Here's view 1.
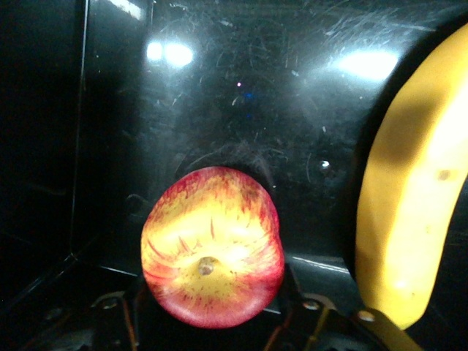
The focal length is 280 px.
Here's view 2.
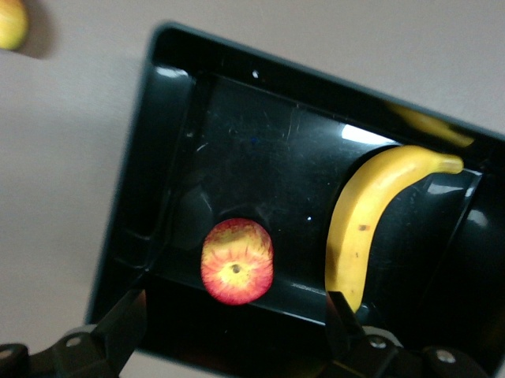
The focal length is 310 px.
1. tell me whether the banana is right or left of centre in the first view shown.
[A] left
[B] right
[B] right
